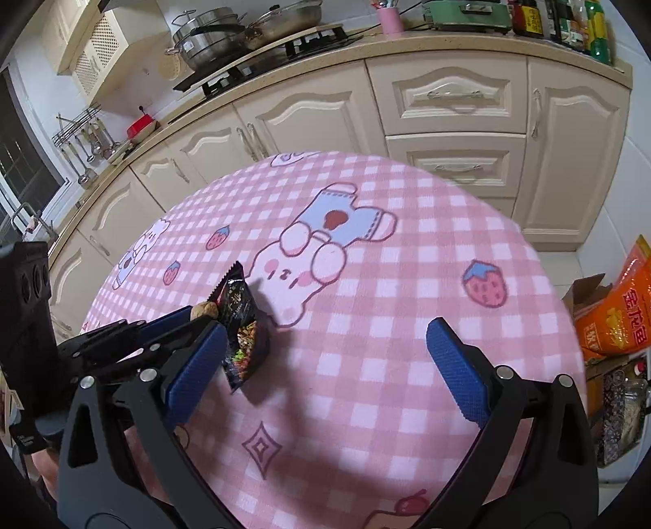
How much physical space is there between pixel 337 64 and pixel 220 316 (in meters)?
0.604

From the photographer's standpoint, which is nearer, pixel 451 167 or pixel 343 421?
pixel 343 421

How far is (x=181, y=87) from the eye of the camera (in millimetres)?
731

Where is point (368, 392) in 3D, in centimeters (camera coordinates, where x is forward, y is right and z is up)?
(10.9, 2.0, -7.0)

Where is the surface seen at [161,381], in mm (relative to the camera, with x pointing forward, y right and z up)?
(63, -56, -44)

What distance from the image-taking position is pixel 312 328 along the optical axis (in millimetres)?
143

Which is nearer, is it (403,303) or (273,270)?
(403,303)

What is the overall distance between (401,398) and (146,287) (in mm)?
281

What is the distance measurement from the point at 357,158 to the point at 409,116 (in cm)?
43.0

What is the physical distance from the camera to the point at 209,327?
0.100 meters

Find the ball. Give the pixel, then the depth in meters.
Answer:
[204,310], 0.151 meters

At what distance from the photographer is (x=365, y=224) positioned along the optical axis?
18.3 cm

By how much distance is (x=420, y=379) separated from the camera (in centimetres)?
10.5

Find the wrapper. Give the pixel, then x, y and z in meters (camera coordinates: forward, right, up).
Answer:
(243, 325), at (0.134, -0.048, -0.043)

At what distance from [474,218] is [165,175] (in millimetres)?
1214

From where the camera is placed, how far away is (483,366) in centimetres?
7.0

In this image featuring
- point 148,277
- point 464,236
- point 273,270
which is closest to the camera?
point 464,236

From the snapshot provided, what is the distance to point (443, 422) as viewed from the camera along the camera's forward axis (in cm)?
8.7

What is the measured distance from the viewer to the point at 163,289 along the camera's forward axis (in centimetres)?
21.9
